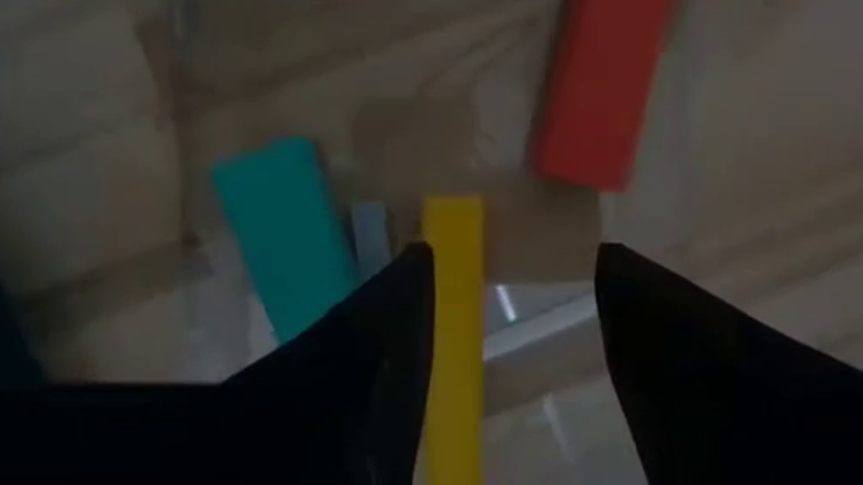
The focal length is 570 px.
(1) Is the red bar seen at (612, 40) the wrong answer to 'which is more to the left in this image, the red bar seen at (612, 40) or the yellow bar seen at (453, 328)?'
a. no b. yes
Solution: b
(2) If y coordinates were measured upward from the bottom edge of the photo, which of the teal block seen at (282, 236) or the yellow bar seen at (453, 328) would have the larger y?
a. the yellow bar b. the teal block
Solution: b
(3) Scanning this photo from bottom to top, which of the red bar seen at (612, 40) or the teal block seen at (282, 236) do you reach last?
a. the red bar b. the teal block
Solution: a
(4) In a photo editor, should I drag the red bar seen at (612, 40) right or left to bring it horizontally closer to the yellow bar seen at (453, 328)?
a. left b. right
Solution: a
